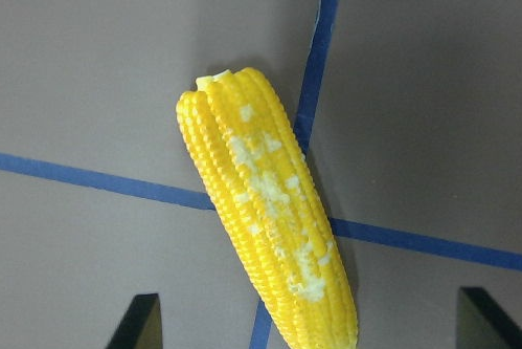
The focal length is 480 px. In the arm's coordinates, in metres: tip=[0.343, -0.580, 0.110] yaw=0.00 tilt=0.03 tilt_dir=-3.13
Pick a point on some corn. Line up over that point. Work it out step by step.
Corn: pixel (265, 231)
Where the gripper would land: (298, 232)
Gap right in the image ≈ -0.015 m
Gap up in the image ≈ 0.002 m
Image right, in the arm's axes = (cos(yaw), sin(yaw)) = (cos(0.00), sin(0.00)) = (1.000, 0.000)
Image up, in the arm's axes = (-sin(yaw), cos(yaw)) = (0.000, 1.000)
Move = gap right × image right + gap up × image up = -0.015 × (1.000, 0.000) + 0.002 × (0.000, 1.000) = (-0.015, 0.002) m
New position = tip + move = (0.343, -0.580) + (-0.015, 0.002) = (0.328, -0.578) m
Length of the move = √((-0.015)² + 0.002²) = 0.015 m
Already lined up (within 0.02 m)? 0.015 < 0.02, so yes
